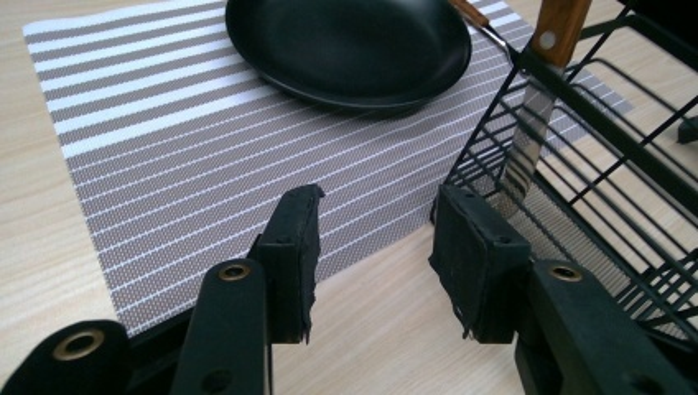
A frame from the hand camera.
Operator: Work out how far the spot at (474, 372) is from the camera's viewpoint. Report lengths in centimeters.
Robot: 19.6 centimeters
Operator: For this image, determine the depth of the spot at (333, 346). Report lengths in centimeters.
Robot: 19.3 centimeters
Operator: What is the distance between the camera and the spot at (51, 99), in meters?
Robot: 0.253 meters
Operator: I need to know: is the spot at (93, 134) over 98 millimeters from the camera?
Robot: Yes
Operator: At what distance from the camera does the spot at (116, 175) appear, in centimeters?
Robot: 22.9 centimeters
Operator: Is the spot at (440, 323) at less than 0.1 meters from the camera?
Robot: No
